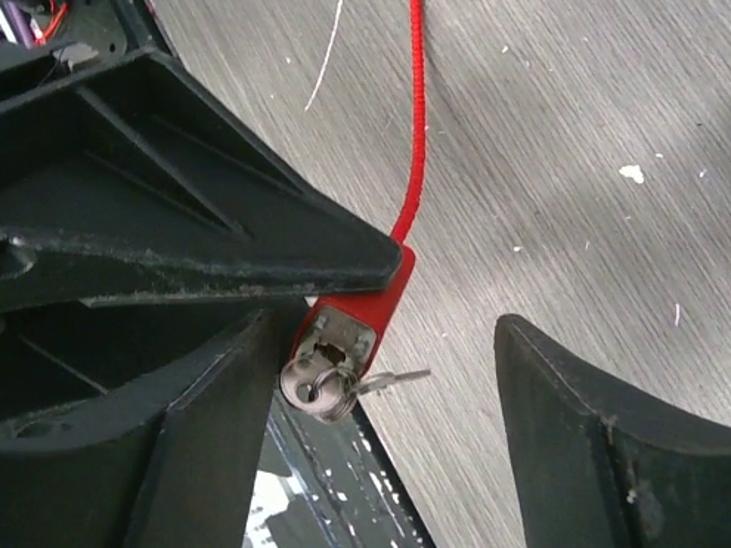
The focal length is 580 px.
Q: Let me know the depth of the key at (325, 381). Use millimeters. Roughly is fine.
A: Around 141 mm
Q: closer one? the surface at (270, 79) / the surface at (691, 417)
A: The surface at (691, 417)
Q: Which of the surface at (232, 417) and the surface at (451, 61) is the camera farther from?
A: The surface at (451, 61)
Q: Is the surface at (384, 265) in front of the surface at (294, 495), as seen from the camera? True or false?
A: True
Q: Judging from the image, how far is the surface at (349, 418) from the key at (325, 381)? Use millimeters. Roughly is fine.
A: Around 215 mm
